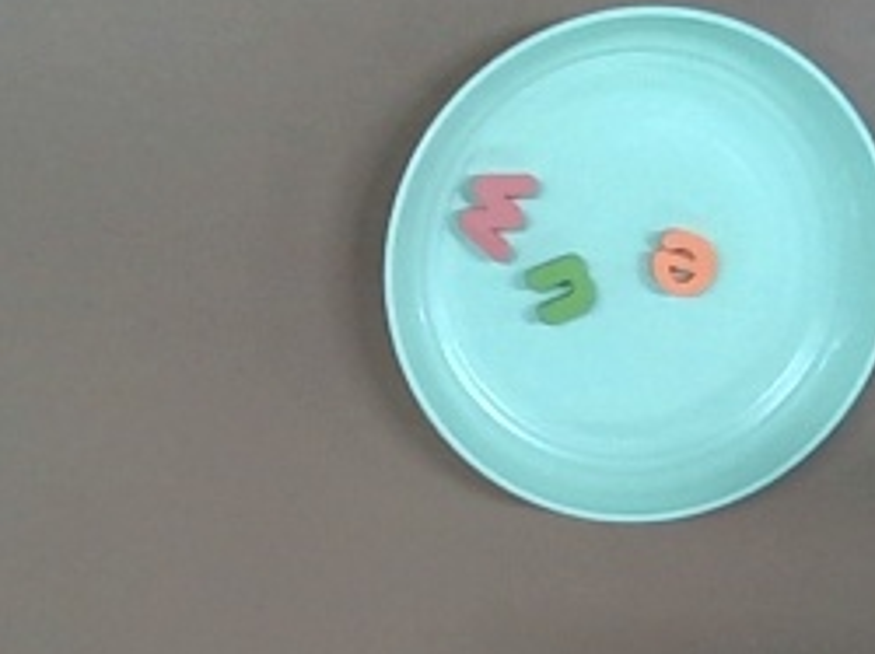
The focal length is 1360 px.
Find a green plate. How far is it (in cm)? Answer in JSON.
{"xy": [789, 400], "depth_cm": 54.8}
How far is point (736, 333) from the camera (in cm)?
54.9
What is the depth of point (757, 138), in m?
0.53
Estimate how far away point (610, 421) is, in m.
0.56
